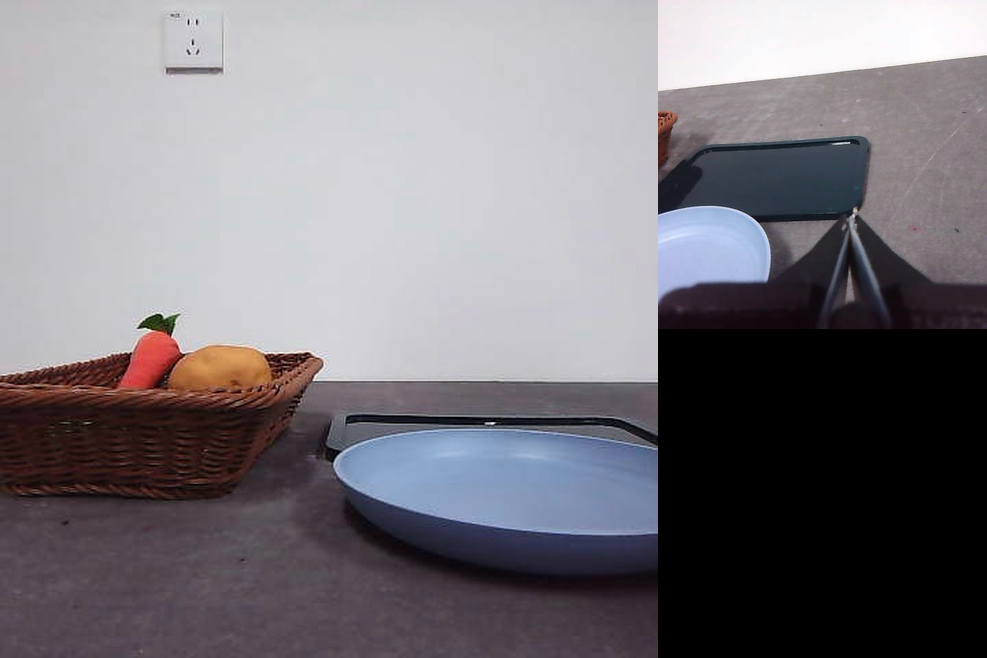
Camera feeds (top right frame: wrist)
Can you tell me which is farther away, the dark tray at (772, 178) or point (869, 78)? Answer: point (869, 78)
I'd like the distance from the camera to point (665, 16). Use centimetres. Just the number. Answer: 74.7
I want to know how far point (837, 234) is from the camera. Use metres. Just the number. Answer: 0.108
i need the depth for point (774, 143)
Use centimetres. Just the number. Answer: 47.0
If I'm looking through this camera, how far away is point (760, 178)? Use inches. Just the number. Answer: 15.8
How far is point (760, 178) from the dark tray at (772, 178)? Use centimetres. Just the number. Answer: 1.7
